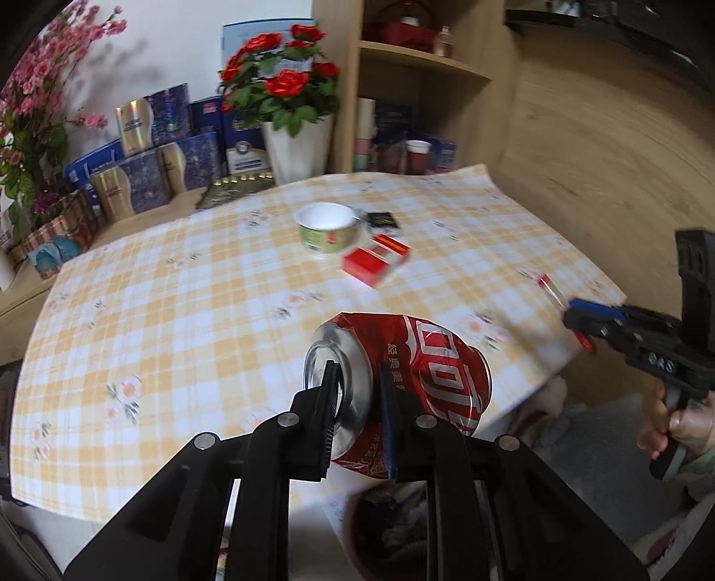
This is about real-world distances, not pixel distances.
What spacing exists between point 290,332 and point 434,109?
3.036ft

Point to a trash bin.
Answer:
(384, 536)

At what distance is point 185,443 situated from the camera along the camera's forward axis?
0.196 meters

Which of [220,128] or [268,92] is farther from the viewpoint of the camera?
[220,128]

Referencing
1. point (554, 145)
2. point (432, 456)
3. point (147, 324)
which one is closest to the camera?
point (432, 456)

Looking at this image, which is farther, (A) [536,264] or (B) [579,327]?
(A) [536,264]

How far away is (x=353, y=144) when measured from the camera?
1.952ft

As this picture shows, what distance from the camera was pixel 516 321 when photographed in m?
0.335

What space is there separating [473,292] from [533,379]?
153 millimetres

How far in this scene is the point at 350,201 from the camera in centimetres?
55.0

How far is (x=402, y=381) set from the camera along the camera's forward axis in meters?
0.119

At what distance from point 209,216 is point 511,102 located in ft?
2.921

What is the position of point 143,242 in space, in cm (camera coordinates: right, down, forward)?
(-42.4, -10.8, 42.3)

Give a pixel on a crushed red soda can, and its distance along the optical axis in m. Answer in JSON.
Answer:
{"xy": [420, 376], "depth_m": 0.126}

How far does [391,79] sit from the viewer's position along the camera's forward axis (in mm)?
736

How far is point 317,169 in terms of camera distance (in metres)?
0.618

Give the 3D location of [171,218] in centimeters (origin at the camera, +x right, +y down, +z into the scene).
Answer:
(-45.2, -19.4, 54.8)

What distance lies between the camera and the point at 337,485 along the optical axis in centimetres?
19.1

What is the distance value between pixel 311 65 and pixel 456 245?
0.525 meters
